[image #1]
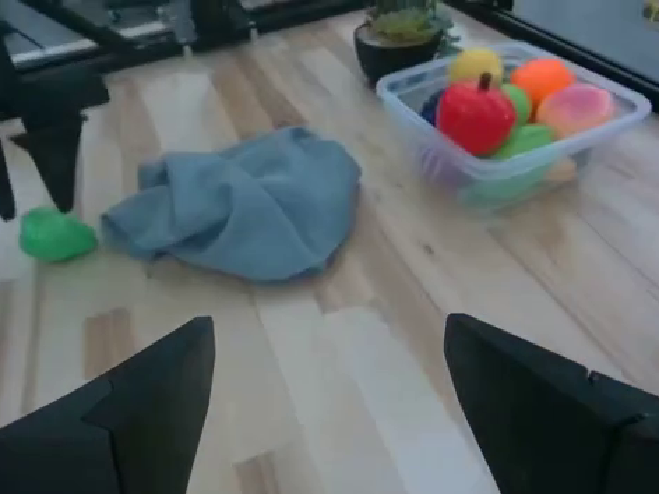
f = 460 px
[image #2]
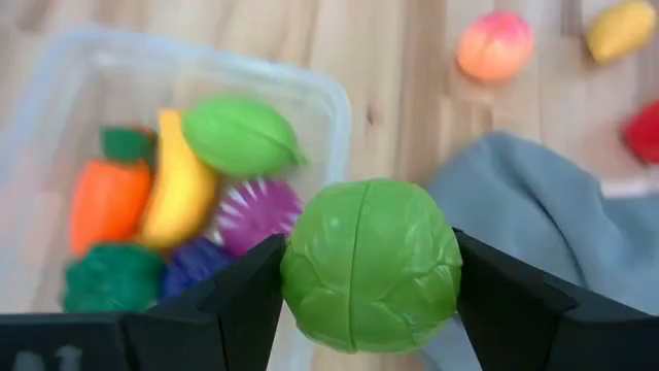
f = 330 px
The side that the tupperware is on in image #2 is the left.
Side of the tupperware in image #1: right.
